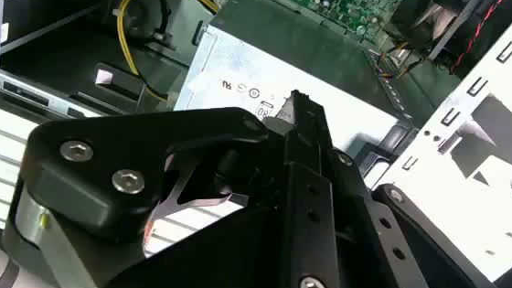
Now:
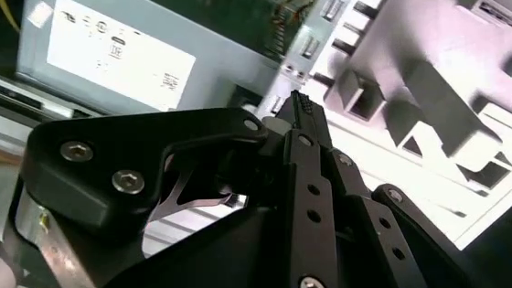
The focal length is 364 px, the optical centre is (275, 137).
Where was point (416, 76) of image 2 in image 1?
[487, 113]
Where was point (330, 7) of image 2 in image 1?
[475, 85]
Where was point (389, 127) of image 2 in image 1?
[456, 158]
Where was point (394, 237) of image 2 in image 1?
on the gripper
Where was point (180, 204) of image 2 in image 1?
on the gripper
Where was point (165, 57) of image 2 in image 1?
hidden
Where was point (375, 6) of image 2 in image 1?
hidden
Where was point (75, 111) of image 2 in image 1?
hidden
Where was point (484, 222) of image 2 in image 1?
out of view
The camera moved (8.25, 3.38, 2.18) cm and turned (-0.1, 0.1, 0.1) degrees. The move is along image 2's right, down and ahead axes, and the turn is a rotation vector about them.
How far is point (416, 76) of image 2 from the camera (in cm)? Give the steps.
Match in image 1: (487, 113)
Lens distortion: small
Corrected for the turn = (487, 113) rotated by (0.1, -0.1, -0.1) degrees = (486, 112)
Shift in x = 486 - 416 = 70 px
Pixels from centre = 486 - 275 = 211 px
Depth = (focal length * move right - pixels from centre * move ahead) / shift = (364 * 8.25 - 211 * 2.18) / 70 = (3003 - 459.98) / 70 = 2543.02 / 70 = 36.3 cm
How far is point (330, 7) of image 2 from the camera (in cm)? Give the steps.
Match in image 1: (475, 85)
Lens distortion: small
Corrected for the turn = (475, 85) rotated by (0.1, -0.1, -0.1) degrees = (474, 84)
Shift in x = 474 - 330 = 144 px
Pixels from centre = 474 - 275 = 199 px
Depth = (focal length * move right - pixels from centre * move ahead) / shift = (364 * 8.25 - 199 * 2.18) / 144 = (3003 - 433.82) / 144 = 2569.18 / 144 = 17.8 cm
